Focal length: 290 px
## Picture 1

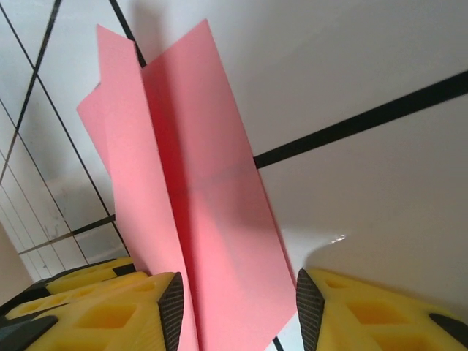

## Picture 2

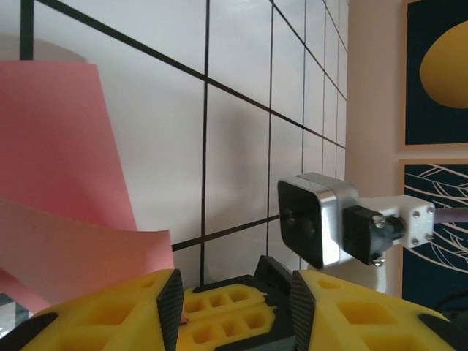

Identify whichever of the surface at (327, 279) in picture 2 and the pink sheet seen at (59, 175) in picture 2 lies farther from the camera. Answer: The pink sheet seen at (59, 175) in picture 2
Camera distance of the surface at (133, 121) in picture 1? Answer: 0.114 metres
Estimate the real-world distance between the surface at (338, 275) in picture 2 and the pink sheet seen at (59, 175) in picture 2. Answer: 0.134 metres
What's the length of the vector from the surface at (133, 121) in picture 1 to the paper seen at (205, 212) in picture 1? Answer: 0.046 metres
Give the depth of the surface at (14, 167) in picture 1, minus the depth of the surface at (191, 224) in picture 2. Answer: 0.132 metres
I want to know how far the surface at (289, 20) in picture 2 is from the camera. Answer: 0.304 metres
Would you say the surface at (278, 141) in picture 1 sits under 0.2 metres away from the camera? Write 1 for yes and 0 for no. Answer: 1
